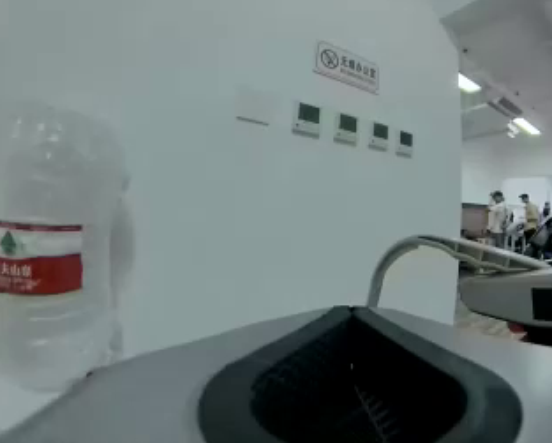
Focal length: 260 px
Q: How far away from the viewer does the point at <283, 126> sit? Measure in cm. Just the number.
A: 71
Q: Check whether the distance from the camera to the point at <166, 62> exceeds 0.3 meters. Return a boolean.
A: true
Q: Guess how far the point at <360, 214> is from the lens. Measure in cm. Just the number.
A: 82
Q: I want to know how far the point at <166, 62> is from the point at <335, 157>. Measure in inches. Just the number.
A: 21
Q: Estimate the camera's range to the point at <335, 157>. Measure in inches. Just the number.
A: 31
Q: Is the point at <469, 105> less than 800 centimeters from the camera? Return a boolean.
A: true
